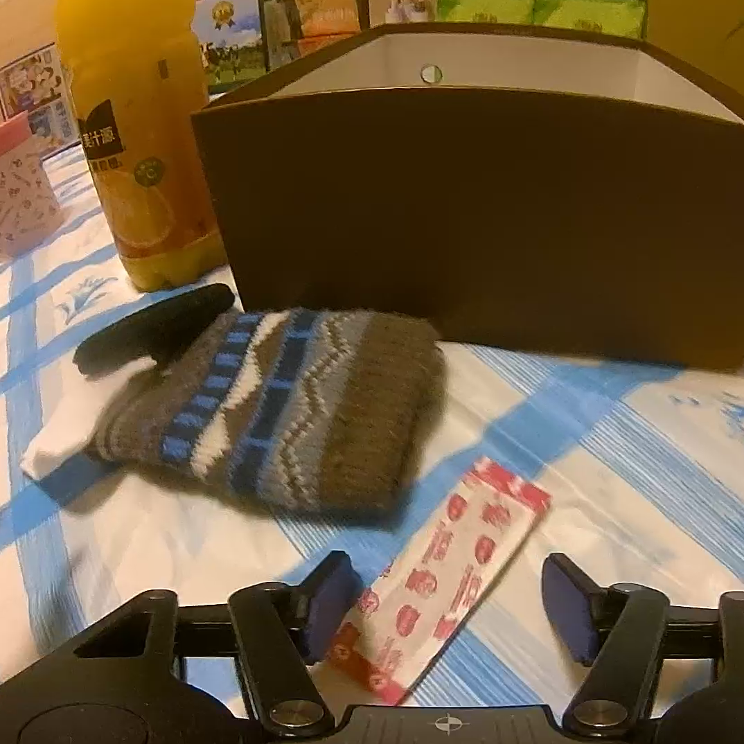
The red-and-white packet lies at roughly 16 centimeters from the camera.
The red-and-white packet is approximately 3 centimeters in width.
